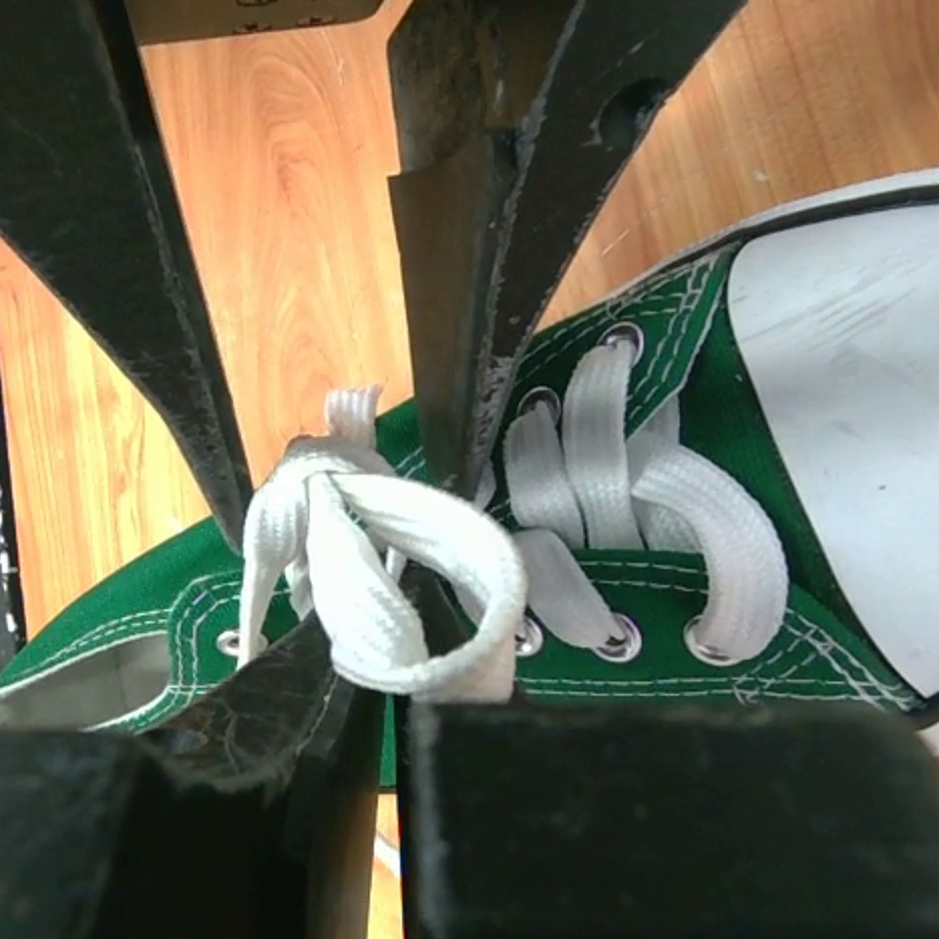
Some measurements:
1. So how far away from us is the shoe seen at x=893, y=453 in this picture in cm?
It's about 11.5 centimetres away.
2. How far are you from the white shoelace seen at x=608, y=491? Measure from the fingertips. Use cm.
The gap is 4.1 centimetres.
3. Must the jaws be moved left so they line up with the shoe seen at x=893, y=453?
No
